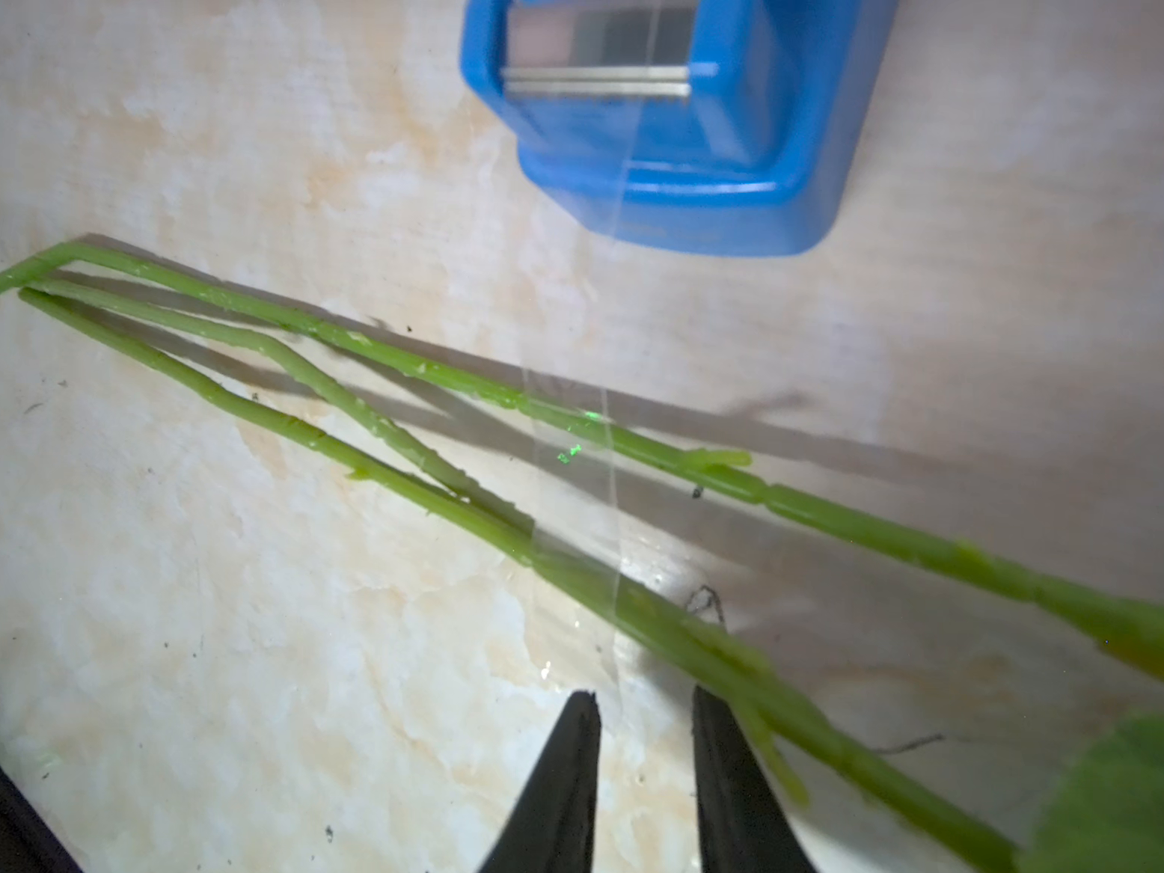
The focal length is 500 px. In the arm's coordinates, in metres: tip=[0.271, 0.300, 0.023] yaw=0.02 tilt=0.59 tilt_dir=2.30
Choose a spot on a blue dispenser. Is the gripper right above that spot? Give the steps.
Blue dispenser: at (709, 98)
Going straight down, the gripper lands at: (669, 688)
Offset right in the picture ≈ 0.021 m
Offset up in the picture ≈ 0.087 m
Picture right, in the arm's axes = (cos(yaw), sin(yaw)) = (cos(0.02), sin(0.02)) = (1.000, 0.020)
Picture up, in the arm's axes = (-sin(yaw), cos(yaw)) = (-0.020, 1.000)
Move = offset right × picture right + offset up × picture up = 0.021 × (1.000, 0.020) + 0.087 × (-0.020, 1.000) = (0.019, 0.087) m
Target = tip + move = (0.271, 0.300) + (0.019, 0.087) = (0.290, 0.387) m
Length of the move = √(0.019² + 0.087²) = 0.089 m
Lined up (within 0.02 m)? 0.089 ≥ 0.02, so no
